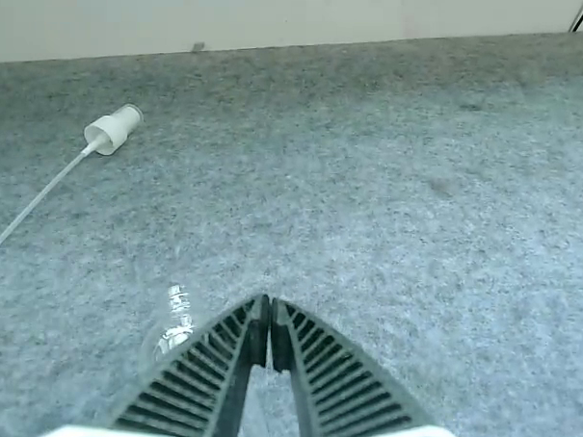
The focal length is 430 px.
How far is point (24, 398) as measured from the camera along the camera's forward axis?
190 millimetres

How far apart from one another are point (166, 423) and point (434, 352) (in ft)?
0.509

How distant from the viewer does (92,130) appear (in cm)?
29.8

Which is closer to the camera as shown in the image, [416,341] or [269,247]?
[416,341]

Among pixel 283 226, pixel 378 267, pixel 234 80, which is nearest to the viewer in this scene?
pixel 378 267

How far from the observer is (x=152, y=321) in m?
0.216

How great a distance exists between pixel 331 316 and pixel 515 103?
26.4 cm

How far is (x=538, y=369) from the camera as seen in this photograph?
0.656ft

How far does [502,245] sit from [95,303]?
0.227 m

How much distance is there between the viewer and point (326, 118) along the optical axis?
343 millimetres

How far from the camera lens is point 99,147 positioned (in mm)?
301

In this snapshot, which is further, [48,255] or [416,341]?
[48,255]

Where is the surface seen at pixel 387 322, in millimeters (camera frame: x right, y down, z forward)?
(48, 53, 217)

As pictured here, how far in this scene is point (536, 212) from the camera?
272mm

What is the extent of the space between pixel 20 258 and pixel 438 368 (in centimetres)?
22.7

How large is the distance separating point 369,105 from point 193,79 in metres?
0.153

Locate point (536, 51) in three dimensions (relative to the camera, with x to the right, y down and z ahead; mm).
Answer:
(242, -166, 427)

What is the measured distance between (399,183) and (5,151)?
0.274m

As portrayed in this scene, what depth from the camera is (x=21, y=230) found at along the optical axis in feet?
0.847

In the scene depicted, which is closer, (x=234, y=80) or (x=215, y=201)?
(x=215, y=201)

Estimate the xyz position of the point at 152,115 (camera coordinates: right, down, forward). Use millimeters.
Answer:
(-108, -81, 343)

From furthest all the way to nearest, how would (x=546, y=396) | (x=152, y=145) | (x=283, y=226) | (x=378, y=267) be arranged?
(x=152, y=145) > (x=283, y=226) > (x=378, y=267) > (x=546, y=396)

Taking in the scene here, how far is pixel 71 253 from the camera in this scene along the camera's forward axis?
0.246 metres
